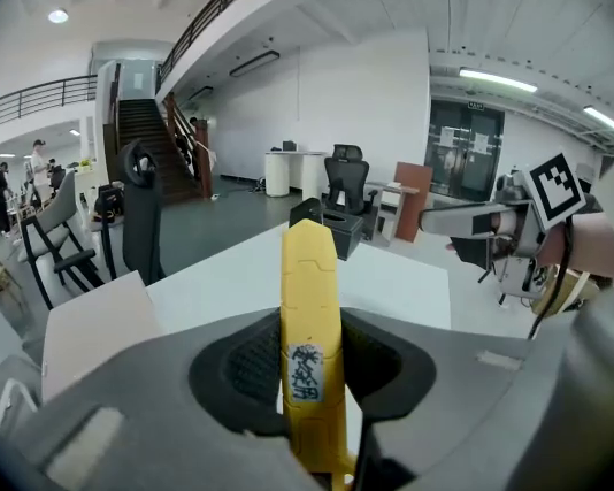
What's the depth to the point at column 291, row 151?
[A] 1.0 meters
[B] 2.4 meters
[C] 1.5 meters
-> [B]
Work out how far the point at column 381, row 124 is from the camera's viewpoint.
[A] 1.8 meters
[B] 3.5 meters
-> [A]
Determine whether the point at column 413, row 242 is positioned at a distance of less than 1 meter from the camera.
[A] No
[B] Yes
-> [A]
